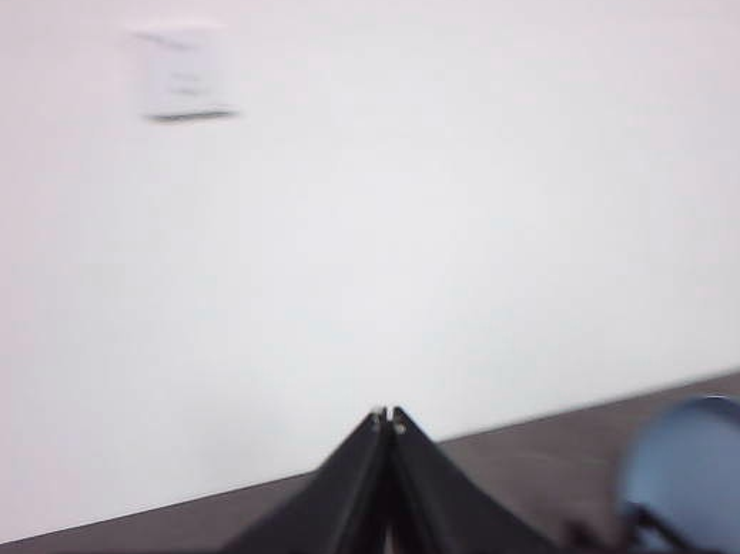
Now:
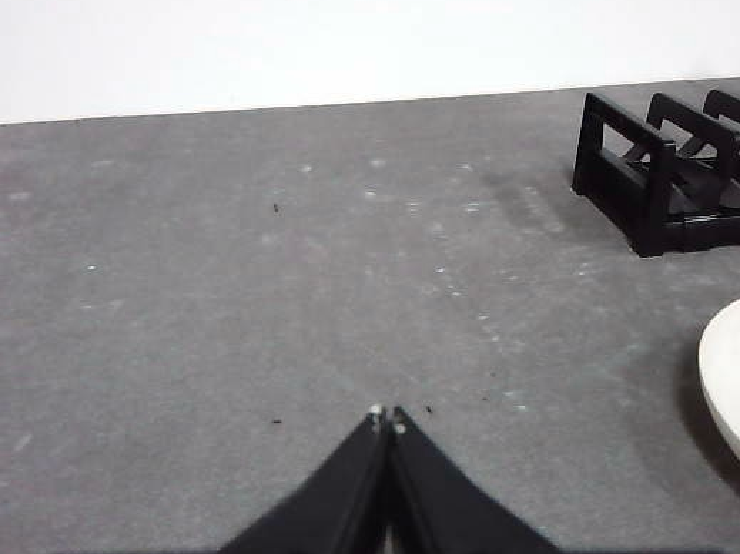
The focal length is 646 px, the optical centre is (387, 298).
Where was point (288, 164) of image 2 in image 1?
out of view
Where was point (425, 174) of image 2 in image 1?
out of view
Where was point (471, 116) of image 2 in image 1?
hidden
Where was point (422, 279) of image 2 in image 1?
out of view
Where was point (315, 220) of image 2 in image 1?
out of view
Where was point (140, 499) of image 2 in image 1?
out of view
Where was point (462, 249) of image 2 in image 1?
out of view
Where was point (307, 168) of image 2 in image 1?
out of view
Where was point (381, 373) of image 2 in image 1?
out of view
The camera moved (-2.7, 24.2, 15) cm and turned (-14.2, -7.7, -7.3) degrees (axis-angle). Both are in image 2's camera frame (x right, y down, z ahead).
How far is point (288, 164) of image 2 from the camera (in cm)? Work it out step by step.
Same point in image 1: out of view, so can't triangulate
Depth by eye ≈ 59.3 cm
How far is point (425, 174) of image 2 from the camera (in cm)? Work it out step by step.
Same point in image 1: out of view, so can't triangulate
Depth by eye ≈ 56.7 cm
